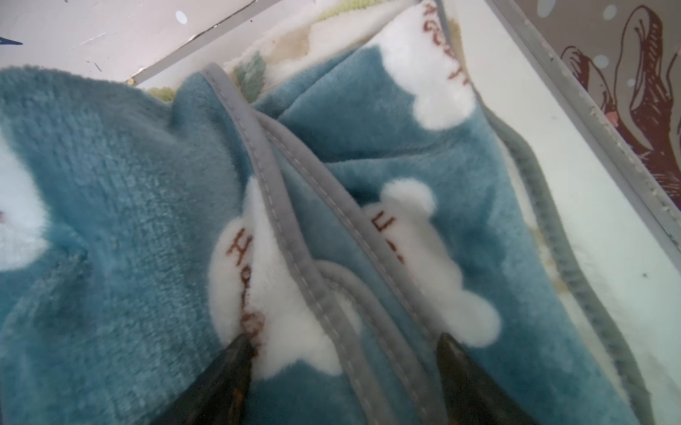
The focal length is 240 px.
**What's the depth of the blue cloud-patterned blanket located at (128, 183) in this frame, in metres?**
It's roughly 0.078 metres from the lens.

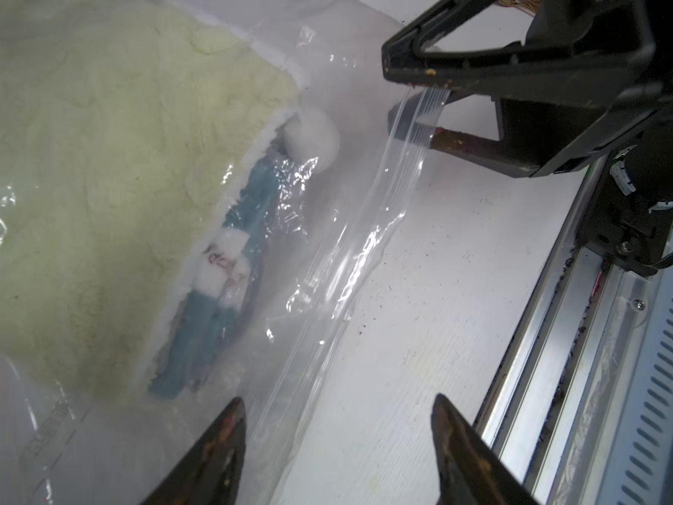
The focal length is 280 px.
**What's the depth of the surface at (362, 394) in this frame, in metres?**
It's roughly 0.236 metres from the lens.

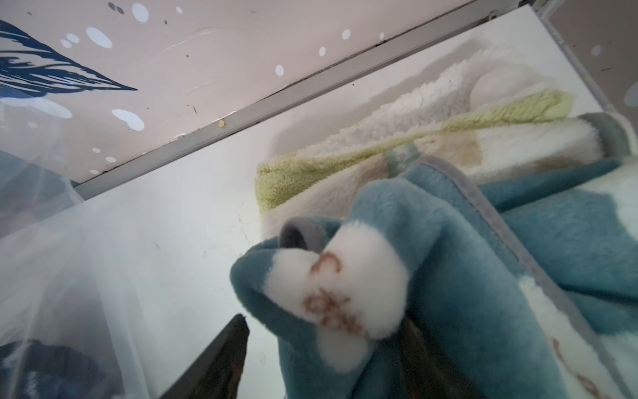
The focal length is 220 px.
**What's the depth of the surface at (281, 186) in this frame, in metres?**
It's roughly 0.177 metres from the lens.

